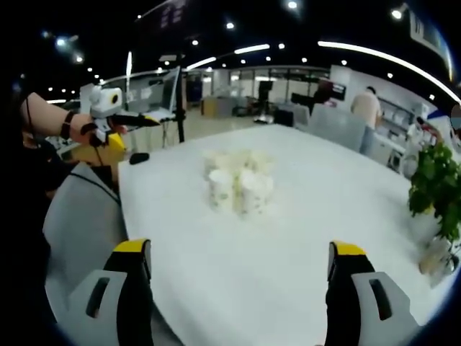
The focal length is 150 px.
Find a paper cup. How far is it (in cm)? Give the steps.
Position in the image: (221, 179)
Edge pixels: (221, 170), (221, 210)
Size in the image = 210 − 170 = 40 px
Real size ≈ 9.0 cm
Depth = focal length × real size ÷ size in the image = 150 × 9.0 ÷ 40 = 33.8 cm
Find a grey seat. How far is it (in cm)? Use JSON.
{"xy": [336, 125], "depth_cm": 91.8}
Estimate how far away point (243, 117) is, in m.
5.56
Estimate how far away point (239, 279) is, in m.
0.21
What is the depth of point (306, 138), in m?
0.95
